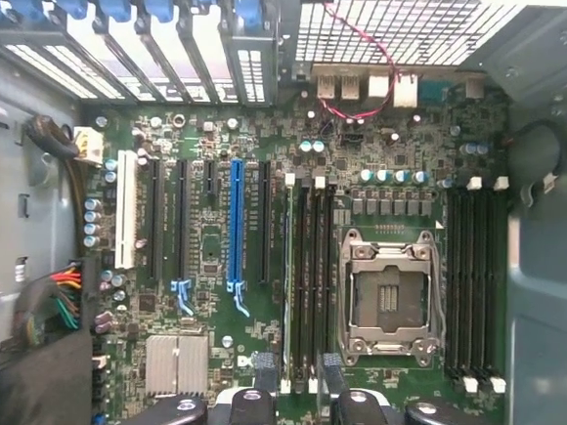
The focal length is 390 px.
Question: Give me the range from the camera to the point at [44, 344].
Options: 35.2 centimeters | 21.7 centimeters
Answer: 21.7 centimeters

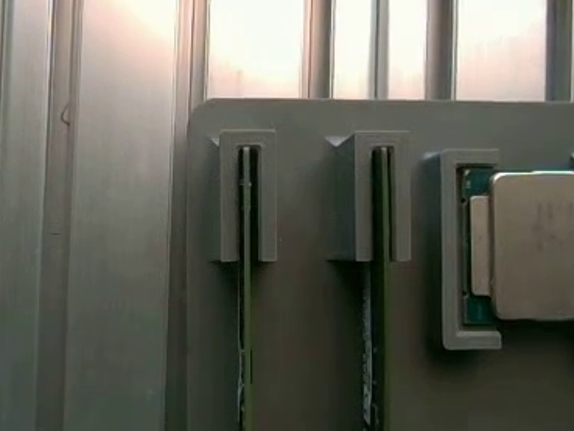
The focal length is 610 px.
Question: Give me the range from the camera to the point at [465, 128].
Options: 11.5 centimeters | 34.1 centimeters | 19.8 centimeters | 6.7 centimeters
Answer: 19.8 centimeters

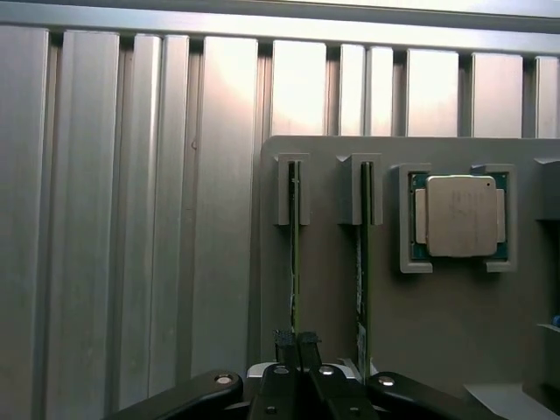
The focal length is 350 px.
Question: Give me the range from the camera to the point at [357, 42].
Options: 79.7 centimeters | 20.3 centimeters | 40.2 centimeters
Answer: 20.3 centimeters

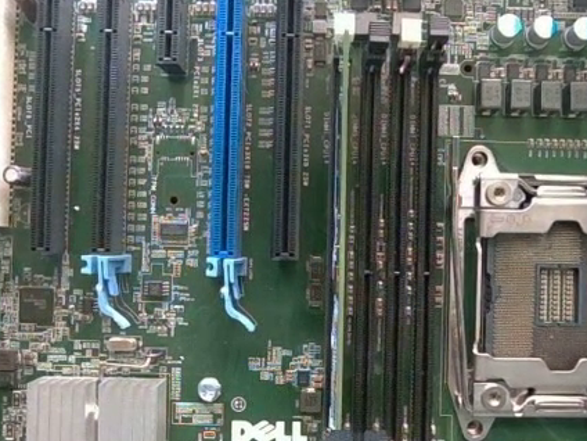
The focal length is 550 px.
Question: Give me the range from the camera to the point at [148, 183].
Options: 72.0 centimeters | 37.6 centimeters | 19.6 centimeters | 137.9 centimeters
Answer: 19.6 centimeters

